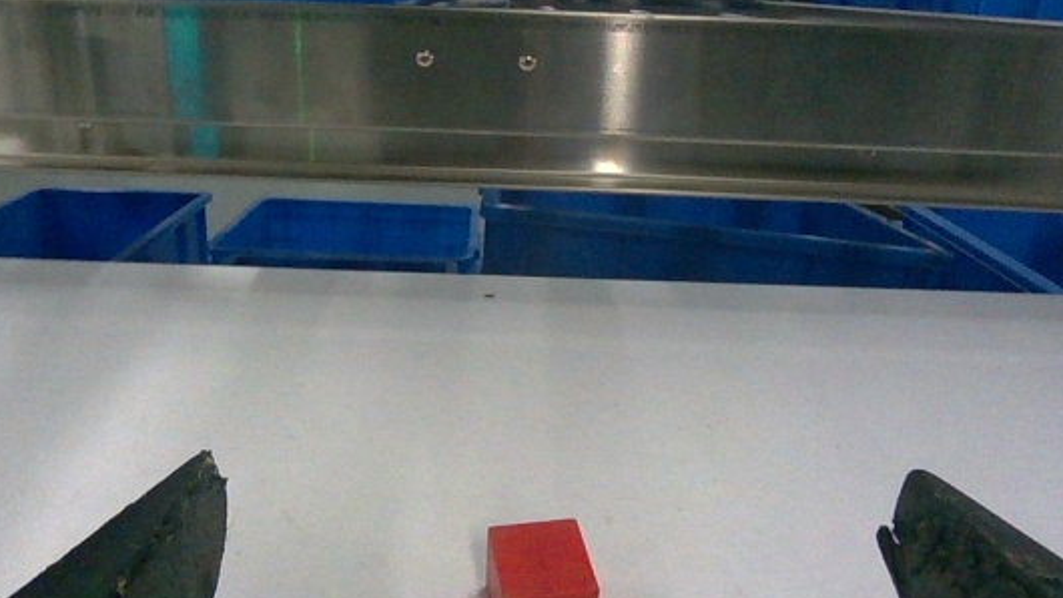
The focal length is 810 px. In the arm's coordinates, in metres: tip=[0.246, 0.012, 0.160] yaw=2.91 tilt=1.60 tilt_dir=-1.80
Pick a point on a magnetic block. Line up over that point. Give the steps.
Magnetic block: pixel (544, 586)
Going straight down, the gripper lands: below the picture
Offset right in the picture ≈ 0.012 m
Offset up in the picture ≈ 0.126 m
Picture right, in the arm's axes = (cos(yaw), sin(yaw)) = (cos(2.91), sin(2.91)) = (-0.973, 0.230)
Picture up, in the arm's axes = (-sin(yaw), cos(yaw)) = (-0.230, -0.973)
Move = offset right × picture right + offset up × picture up = 0.012 × (-0.973, 0.230) + 0.126 × (-0.230, -0.973) = (-0.041, -0.120) m
Target = tip + move = (0.246, 0.012) + (-0.041, -0.120) = (0.205, -0.108) m
Distance to move = √((-0.041)² + (-0.120)²) = 0.127 m
Lined up before the move (within 0.02 m)? 0.127 ≥ 0.02, so no
